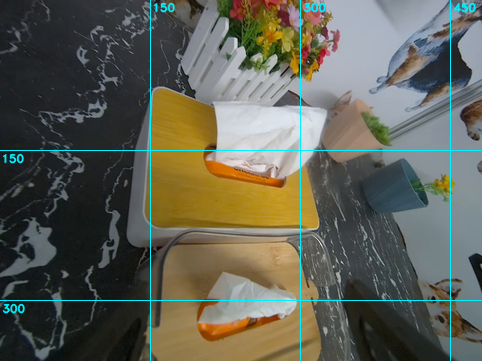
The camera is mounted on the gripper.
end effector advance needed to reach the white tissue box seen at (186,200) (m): 0.076
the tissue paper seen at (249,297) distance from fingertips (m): 0.073
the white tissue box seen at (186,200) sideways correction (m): 0.051 left
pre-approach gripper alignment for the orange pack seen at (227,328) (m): 0.017 left, 0.078 down
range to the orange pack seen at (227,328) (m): 0.153
